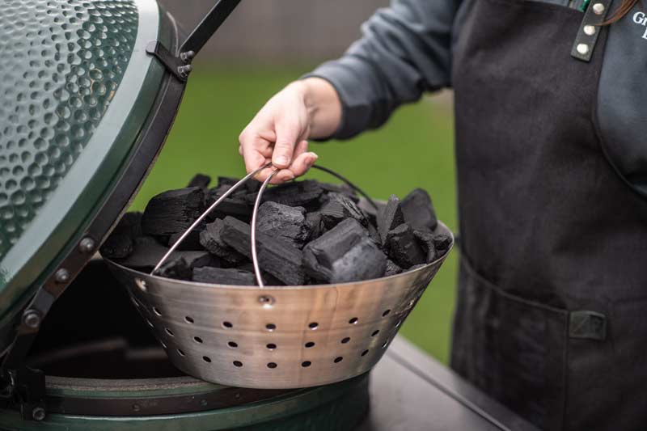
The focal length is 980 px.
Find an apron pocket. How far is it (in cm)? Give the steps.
Pixel: (511, 348)
Edges: (461, 259), (561, 423)
Span in pixels = √((561 - 461)² + (423 - 259)²) = 192 px
Actual span ≈ 27.5 cm
Distance from the camera = focal length · actual span / span in pixels = 980 · 27.5 / 192 = 140.4 cm
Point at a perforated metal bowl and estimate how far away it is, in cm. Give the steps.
Pixel: (277, 327)
Edges: (151, 327), (406, 317)
Span in pixels = √((406 - 151)² + (327 - 317)²) = 255 px
Actual span ≈ 25.6 cm
Distance from the camera = focal length · actual span / span in pixels = 980 · 25.6 / 255 = 98.4 cm
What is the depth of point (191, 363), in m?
1.03
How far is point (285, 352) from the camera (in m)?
0.99
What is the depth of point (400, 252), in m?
1.06
